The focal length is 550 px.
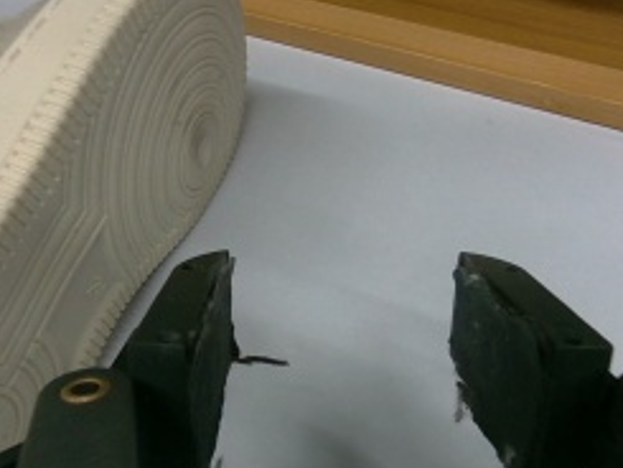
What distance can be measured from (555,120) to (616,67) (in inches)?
1.41

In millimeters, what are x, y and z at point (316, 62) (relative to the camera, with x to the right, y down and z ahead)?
(2, -67, 219)

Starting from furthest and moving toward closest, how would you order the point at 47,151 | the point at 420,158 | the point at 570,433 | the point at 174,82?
the point at 420,158 → the point at 174,82 → the point at 47,151 → the point at 570,433

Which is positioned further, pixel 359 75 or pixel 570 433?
pixel 359 75

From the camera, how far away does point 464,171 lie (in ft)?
0.602

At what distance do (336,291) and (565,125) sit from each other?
105 millimetres

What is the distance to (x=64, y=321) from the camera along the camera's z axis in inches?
4.70

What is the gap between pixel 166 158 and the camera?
14.3cm

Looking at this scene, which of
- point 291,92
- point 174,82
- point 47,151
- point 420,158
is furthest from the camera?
point 291,92

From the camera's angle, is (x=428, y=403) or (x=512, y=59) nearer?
(x=428, y=403)

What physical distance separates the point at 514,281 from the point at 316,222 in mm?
89

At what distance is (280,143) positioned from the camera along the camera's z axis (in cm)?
19.3

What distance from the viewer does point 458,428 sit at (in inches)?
5.23

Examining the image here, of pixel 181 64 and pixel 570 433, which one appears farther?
pixel 181 64

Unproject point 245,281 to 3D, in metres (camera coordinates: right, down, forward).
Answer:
(-0.019, 0.014, 0.159)

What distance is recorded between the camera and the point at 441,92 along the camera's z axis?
0.207 m

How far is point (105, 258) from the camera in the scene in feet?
0.426

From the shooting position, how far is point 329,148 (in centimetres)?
19.0

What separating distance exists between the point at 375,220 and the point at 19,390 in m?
0.108

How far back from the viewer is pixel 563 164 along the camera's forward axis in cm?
18.5

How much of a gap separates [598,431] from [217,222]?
12.5 cm

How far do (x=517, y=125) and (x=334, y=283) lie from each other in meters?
0.091

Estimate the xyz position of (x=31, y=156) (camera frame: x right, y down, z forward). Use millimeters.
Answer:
(-50, -14, 98)
